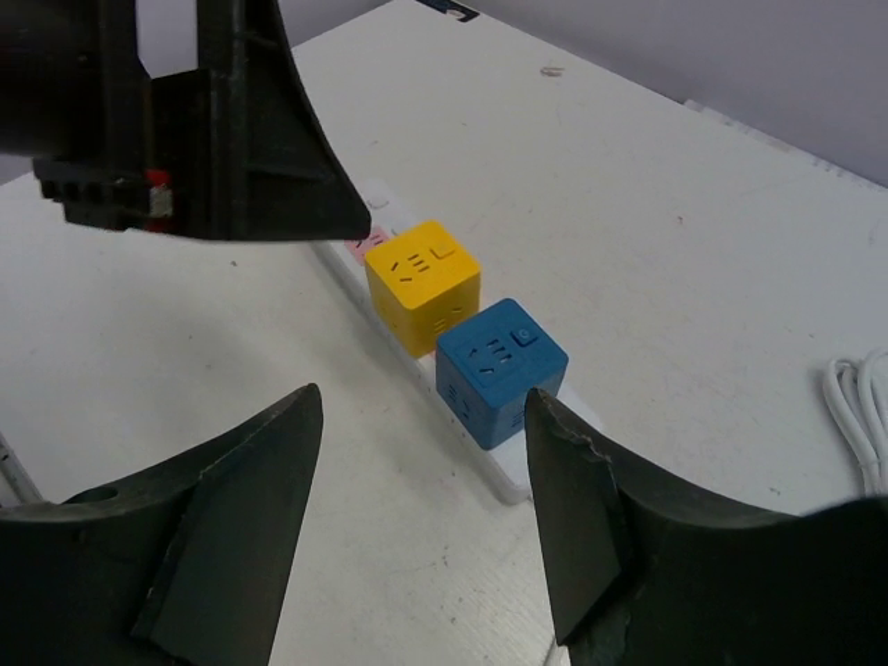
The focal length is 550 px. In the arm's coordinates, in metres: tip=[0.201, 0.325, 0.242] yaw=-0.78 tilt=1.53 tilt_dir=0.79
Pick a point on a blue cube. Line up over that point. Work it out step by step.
Blue cube: at (497, 354)
Spot straight below the gripper: (436, 589)
Gap right in the image ≈ 0.036 m
Gap up in the image ≈ 0.109 m
Image right, in the arm's axes = (cos(yaw), sin(yaw)) = (cos(-0.78), sin(-0.78)) = (0.711, -0.703)
Image up, in the arm's axes = (-sin(yaw), cos(yaw)) = (0.703, 0.711)
Move = gap right × image right + gap up × image up = 0.036 × (0.711, -0.703) + 0.109 × (0.703, 0.711) = (0.102, 0.052) m
New position = tip + move = (0.201, 0.325) + (0.102, 0.052) = (0.303, 0.377) m
Length of the move = √(0.102² + 0.052²) = 0.114 m
Lined up already (within 0.02 m)? 0.114 ≥ 0.02, so no
